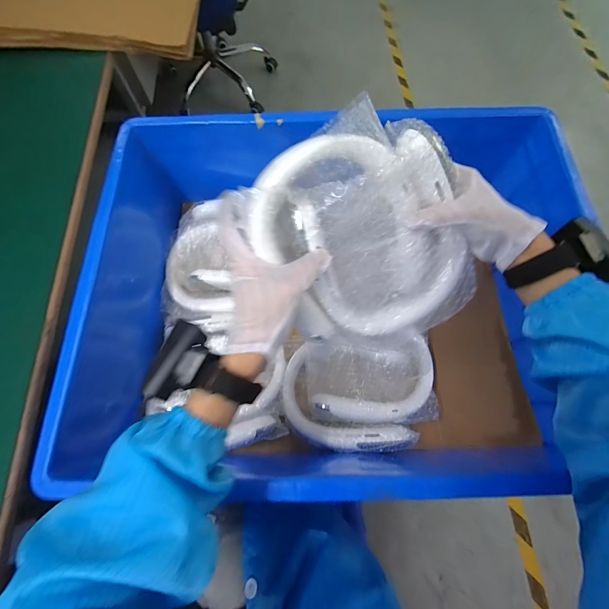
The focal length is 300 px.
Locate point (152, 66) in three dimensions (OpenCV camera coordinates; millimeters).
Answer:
(-686, -1071, 1357)

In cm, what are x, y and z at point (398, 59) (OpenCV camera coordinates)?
(52.3, -136.2, 167.7)

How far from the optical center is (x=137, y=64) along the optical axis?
49.62 inches

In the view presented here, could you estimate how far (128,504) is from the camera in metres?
0.207

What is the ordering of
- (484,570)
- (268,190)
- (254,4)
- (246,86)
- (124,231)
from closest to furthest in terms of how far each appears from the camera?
(268,190), (124,231), (484,570), (246,86), (254,4)

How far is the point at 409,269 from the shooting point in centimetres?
33.9

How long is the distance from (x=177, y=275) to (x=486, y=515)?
44.51 inches

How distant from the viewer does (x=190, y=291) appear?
23.96 inches

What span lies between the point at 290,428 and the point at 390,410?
0.163 metres

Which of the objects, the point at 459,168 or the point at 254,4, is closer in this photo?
the point at 459,168

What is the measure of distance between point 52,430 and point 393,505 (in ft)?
3.171

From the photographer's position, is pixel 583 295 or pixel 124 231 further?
pixel 124 231

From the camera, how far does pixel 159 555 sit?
0.199 m

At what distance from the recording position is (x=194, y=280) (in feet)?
1.889

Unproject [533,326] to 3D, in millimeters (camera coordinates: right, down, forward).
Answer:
(232, 22, 306)

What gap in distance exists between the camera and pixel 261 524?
0.460 m

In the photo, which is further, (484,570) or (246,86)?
(246,86)

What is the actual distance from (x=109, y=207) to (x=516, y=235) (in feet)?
1.715

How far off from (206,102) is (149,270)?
1330mm

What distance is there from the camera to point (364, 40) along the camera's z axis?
1.692 m

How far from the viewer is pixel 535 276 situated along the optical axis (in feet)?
1.012

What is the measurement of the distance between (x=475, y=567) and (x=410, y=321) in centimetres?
99.0

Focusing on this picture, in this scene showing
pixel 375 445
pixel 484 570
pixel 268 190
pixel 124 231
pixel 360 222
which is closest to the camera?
pixel 268 190
